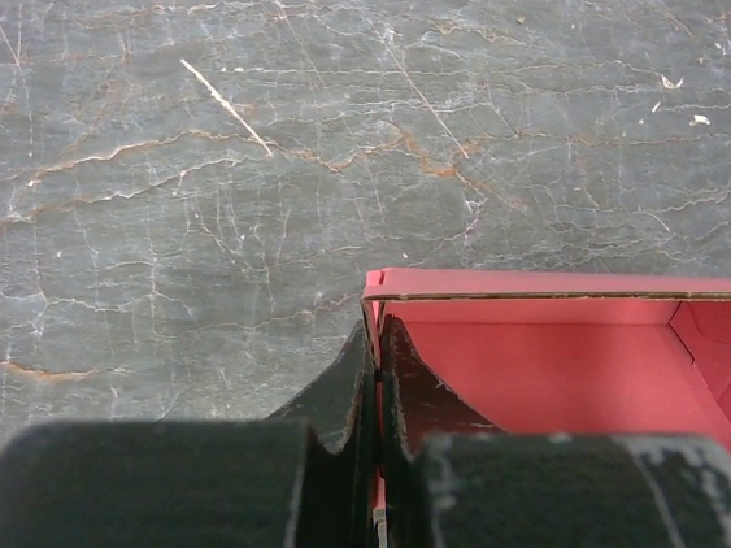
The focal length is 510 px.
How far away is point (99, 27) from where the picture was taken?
0.251 m

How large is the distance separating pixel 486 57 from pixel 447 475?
257 millimetres

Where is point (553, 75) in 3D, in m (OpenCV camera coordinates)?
(0.094, -0.099, 0.249)

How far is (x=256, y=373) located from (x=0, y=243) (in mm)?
120

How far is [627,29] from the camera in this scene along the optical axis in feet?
0.855

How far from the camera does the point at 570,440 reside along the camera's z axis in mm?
33

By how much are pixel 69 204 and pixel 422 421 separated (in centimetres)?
20.2

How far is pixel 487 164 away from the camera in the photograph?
0.760ft

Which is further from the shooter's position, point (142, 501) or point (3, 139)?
point (3, 139)

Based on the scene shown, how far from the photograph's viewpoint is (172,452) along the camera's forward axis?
3.3 centimetres

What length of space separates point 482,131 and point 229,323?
143mm

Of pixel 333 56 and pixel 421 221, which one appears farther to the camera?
pixel 333 56

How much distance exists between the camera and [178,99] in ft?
0.782

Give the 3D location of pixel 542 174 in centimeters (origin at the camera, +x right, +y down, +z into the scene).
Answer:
(8.1, -4.6, 23.1)

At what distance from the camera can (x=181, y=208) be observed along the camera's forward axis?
0.724 ft

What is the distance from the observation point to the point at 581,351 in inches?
7.78

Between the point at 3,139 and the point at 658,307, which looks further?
the point at 3,139

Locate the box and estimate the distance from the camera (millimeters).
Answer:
[574, 373], 193 millimeters
